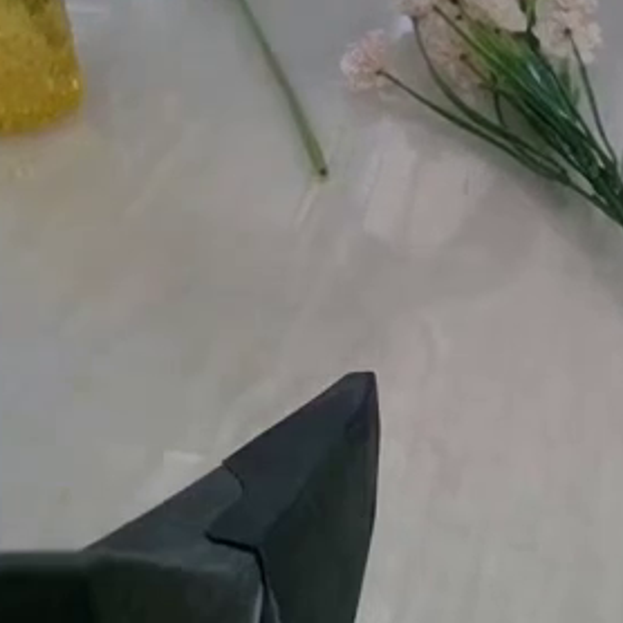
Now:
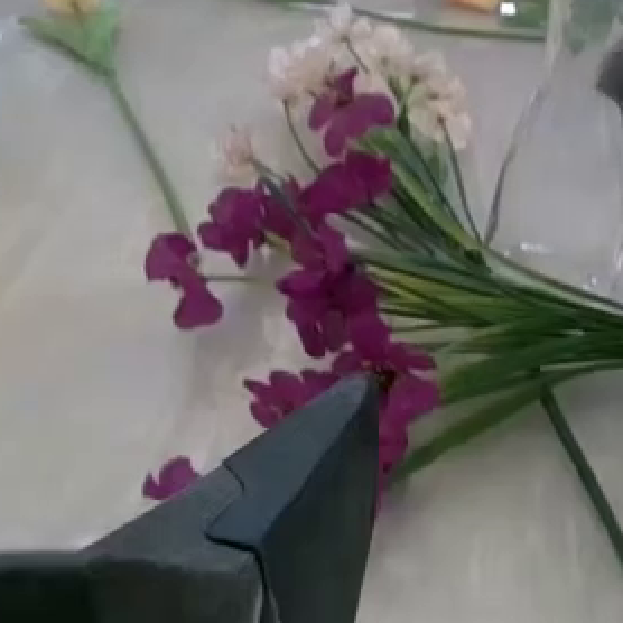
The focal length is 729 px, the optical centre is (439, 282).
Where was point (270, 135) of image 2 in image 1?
[398, 51]
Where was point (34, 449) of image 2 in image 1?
[173, 342]
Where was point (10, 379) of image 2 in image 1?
[149, 276]
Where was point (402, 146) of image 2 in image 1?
[530, 59]
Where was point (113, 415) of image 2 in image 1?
[245, 316]
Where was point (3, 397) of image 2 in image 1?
[144, 292]
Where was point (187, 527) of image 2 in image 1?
on the gripper
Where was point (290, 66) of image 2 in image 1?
out of view
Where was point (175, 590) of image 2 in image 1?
on the gripper
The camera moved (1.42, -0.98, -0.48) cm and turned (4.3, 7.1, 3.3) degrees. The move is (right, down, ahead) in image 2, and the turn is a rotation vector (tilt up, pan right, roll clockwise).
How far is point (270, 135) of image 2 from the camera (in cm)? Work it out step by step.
Same point in image 1: (398, 51)
Lens distortion: small
Without the rotation = (398, 51) rotated by (-4.3, -7.1, -3.3) degrees = (296, 112)
Parallax in x = 296 - 270 = 26 px
Pixels from centre = 296 - 439 = -143 px
Depth = (focal length * move right - pixels from centre * move ahead) / parallax = (729 * 1.42 - (-143) * (-0.48)) / 26 = (1035.18 - 68.64) / 26 = 966.54 / 26 = 37.2 cm
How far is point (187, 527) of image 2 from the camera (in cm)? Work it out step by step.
Same point in image 1: it moves with the camera, so can't triangulate
Estimated depth: about 6.3 cm
